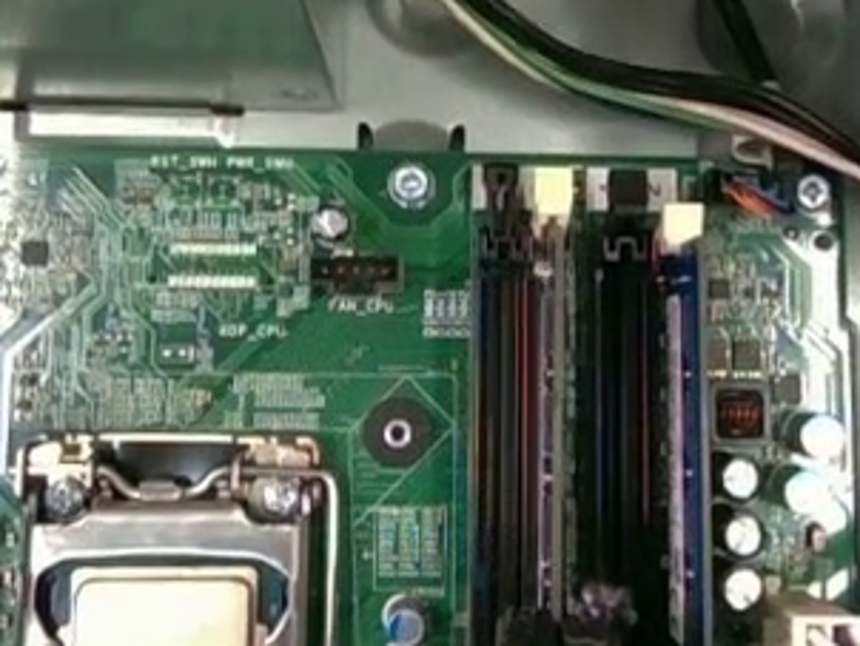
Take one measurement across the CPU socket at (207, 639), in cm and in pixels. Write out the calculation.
Actual size ≈ 5.1 cm
Edges: (22, 638), (335, 641)
Size in pixels = sqrt((335 - 22)^2 + (641 - 638)^2) = 313 px
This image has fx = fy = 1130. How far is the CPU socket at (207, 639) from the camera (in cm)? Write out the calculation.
Depth = focal length * actual size / size in pixels = 1130 * 5.1 / 313 = 18.4 cm
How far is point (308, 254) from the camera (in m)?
0.20
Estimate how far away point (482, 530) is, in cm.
19.1
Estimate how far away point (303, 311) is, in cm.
19.8
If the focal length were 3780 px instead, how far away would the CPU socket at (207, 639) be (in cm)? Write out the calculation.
Depth = focal length * actual size / size in pixels = 3780 * 5.1 / 313 = 61.6 cm
